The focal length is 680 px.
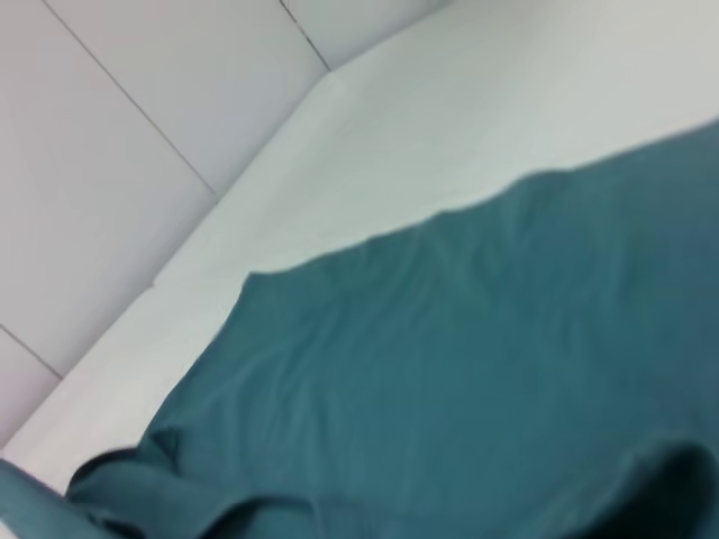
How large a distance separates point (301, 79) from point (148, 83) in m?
0.332

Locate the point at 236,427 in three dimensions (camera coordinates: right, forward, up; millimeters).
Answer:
(-100, 526, -120)

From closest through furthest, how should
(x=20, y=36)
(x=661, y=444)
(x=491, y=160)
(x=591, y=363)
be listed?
1. (x=661, y=444)
2. (x=591, y=363)
3. (x=491, y=160)
4. (x=20, y=36)

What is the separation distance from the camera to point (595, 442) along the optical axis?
32.6 centimetres

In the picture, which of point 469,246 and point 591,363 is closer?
point 591,363

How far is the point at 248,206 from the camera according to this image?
102.2 cm

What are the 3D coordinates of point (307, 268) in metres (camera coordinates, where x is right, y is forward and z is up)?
(-0.060, 0.691, 0.003)

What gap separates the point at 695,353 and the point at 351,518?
0.204 metres

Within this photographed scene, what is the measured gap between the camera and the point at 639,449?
31.1cm

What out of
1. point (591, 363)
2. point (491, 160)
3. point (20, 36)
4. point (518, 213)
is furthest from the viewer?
point (20, 36)

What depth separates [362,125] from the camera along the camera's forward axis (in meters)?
0.961

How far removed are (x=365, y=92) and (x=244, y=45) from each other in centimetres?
30.9

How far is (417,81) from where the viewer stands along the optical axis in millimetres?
949

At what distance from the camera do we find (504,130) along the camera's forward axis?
0.651 m

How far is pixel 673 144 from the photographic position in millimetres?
460

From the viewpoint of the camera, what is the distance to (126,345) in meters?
0.895

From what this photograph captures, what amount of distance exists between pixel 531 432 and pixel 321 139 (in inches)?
29.67

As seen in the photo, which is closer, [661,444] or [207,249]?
[661,444]

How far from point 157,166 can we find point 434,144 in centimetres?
55.7

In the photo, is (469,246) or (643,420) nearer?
(643,420)

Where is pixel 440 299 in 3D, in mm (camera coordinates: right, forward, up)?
(54, 491, -20)

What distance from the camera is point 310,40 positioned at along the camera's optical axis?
1.350 m

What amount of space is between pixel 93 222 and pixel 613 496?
910mm
